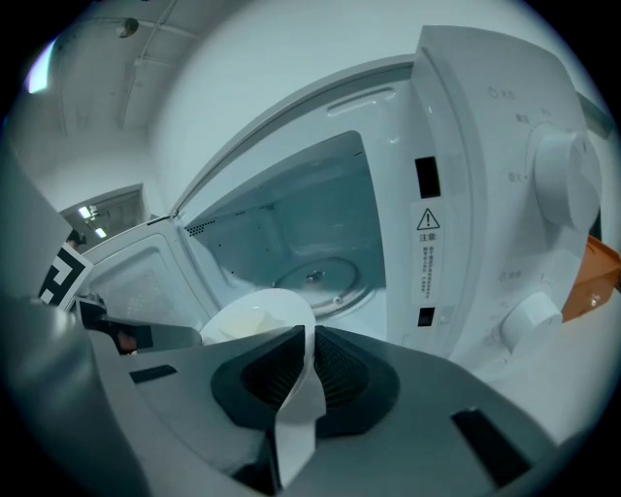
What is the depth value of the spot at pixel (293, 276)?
About 33.2 cm.

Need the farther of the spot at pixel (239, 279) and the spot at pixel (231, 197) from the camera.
The spot at pixel (239, 279).

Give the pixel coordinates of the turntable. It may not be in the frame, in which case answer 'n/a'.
(312, 281)

